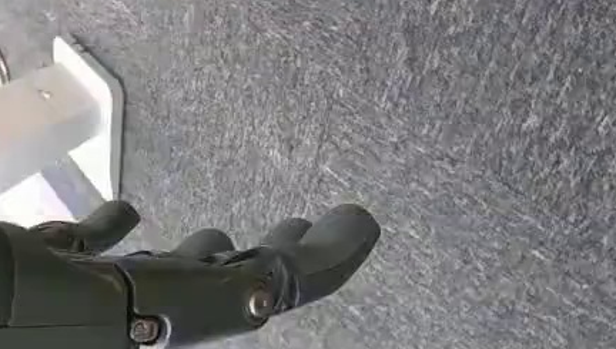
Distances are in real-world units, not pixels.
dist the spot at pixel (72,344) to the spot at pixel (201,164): 85.2 cm
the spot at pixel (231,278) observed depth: 25.2 cm
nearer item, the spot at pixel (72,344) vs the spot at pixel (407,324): the spot at pixel (72,344)
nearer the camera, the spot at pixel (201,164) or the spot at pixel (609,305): the spot at pixel (609,305)
